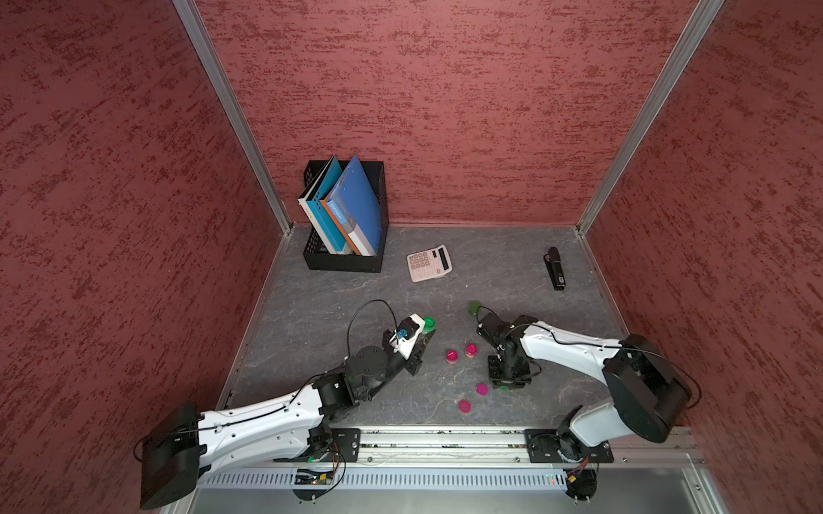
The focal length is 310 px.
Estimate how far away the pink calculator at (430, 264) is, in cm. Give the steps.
True size ≈ 15.2 cm
Edge pixels: (408, 269), (451, 258)
Apparent size = √((451 − 408)² + (269 − 258)²) = 44 px
Distance from the camera = focal length × true size ÷ apparent size = 310 × 15.2 ÷ 44 = 107.1 cm
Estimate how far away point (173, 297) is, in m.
0.703
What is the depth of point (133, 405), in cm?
60.3
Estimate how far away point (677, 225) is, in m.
0.818
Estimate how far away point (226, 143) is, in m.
0.894
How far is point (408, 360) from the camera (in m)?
0.646
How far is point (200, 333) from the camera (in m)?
0.790
